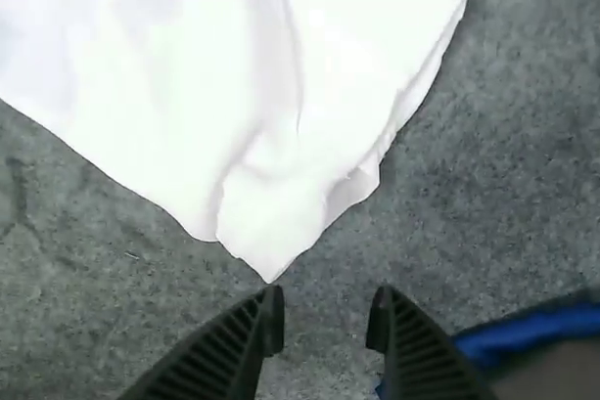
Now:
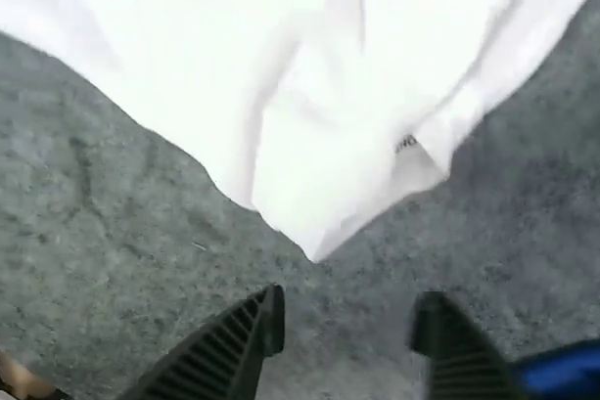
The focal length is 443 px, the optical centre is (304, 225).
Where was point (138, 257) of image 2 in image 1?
[73, 269]
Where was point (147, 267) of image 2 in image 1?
[82, 278]
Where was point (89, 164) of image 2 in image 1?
[25, 181]
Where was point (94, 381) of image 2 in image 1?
out of view
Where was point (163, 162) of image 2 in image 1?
[97, 176]
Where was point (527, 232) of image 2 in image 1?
[421, 230]
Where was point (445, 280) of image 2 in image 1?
[358, 275]
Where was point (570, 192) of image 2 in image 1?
[451, 194]
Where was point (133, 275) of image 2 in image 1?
[67, 287]
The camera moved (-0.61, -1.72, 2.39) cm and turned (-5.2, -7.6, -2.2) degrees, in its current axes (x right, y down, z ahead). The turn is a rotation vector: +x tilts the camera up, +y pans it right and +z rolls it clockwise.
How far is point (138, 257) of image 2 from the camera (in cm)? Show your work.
Same point in image 1: (73, 269)
Lens distortion: small
Without the rotation = (73, 269) rotated by (5.2, 7.6, 2.2) degrees = (143, 220)
Parallax in y = 220 − 257 = -37 px
Pixels from centre = 220 − 225 = -5 px
Depth = (focal length × move down − pixels from centre × move ahead) / parallax = (443 × (-1.72) − (-5) × 2.39) / (-37) = (-761.96 − (-11.95)) / (-37) = -750.01 / (-37) = 20.3 cm
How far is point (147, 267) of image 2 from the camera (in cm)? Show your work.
Same point in image 1: (82, 278)
Lens distortion: small
Without the rotation = (82, 278) rotated by (5.2, 7.6, 2.2) degrees = (151, 229)
Parallax in y = 229 − 267 = -38 px
Pixels from centre = 229 − 225 = 4 px
Depth = (focal length × move down − pixels from centre × move ahead) / parallax = (443 × (-1.72) − 4 × 2.39) / (-38) = (-761.96 − 9.56) / (-38) = -771.52 / (-38) = 20.3 cm
